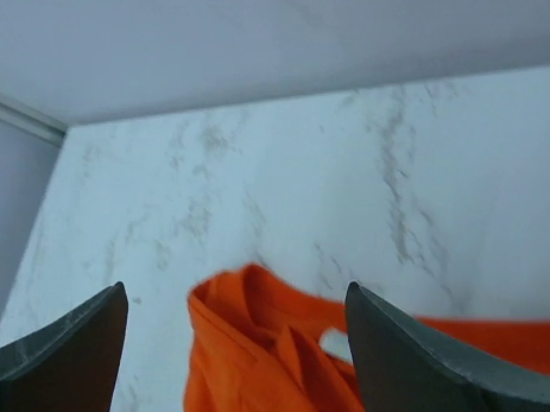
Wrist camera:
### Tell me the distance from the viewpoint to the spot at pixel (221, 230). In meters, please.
About 0.332 meters.

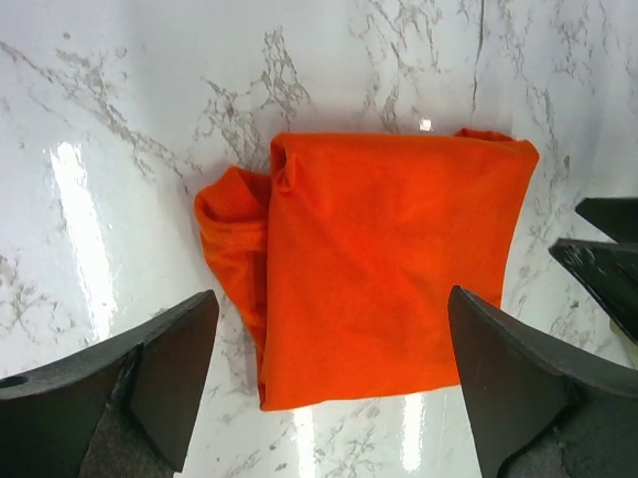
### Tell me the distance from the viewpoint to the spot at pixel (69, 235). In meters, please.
About 0.257 meters.

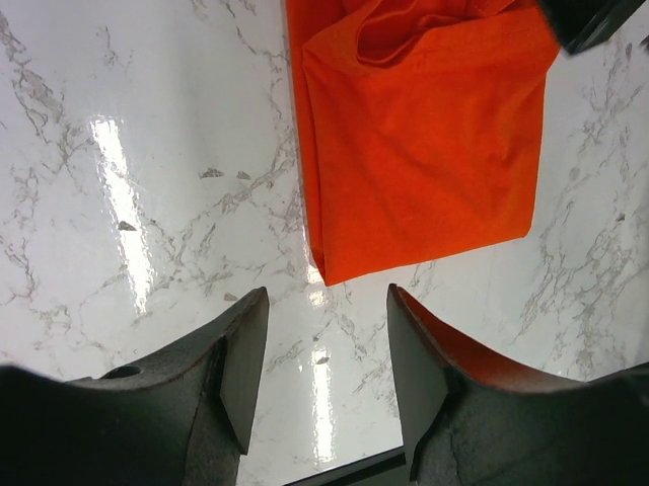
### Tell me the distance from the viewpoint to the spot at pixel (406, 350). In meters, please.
About 0.110 meters.

